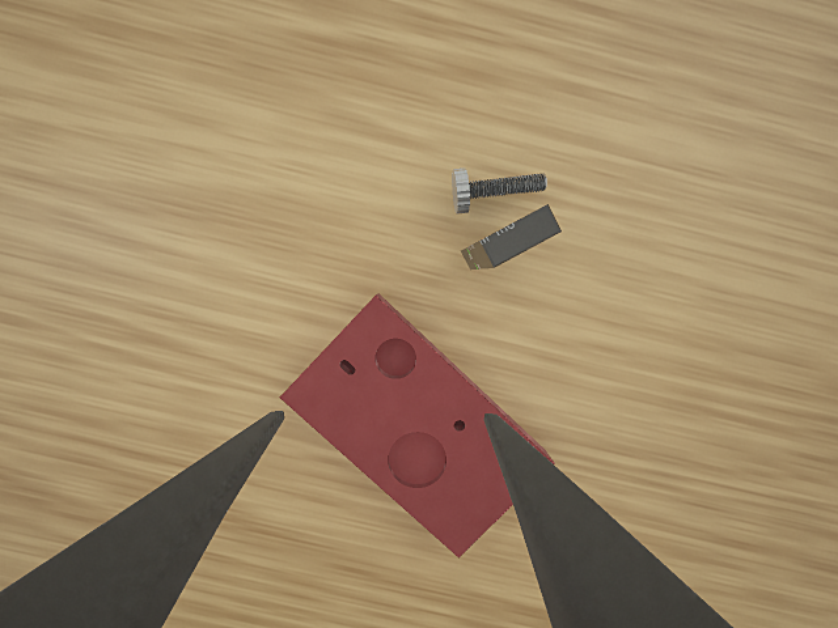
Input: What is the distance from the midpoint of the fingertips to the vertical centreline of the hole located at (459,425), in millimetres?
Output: 45 millimeters
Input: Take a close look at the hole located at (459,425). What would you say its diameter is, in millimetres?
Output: 6 millimeters
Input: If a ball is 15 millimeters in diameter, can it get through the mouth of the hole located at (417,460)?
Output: yes
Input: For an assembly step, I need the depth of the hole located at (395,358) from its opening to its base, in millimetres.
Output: 7 millimeters
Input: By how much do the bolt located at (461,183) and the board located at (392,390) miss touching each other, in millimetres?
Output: 63 millimeters
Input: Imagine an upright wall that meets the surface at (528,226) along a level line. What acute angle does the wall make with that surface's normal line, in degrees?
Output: 1°
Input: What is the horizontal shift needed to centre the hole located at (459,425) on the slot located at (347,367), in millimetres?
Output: 71 millimeters
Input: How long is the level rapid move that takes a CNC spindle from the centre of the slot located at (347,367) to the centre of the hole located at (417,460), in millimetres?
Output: 66 millimeters
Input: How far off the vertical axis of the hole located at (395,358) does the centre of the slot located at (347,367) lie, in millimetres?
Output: 27 millimeters
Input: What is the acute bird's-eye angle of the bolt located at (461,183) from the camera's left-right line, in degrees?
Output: 6°
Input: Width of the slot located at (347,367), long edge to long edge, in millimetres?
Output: 5 millimeters
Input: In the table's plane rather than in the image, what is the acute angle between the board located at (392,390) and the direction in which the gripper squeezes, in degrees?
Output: 42°
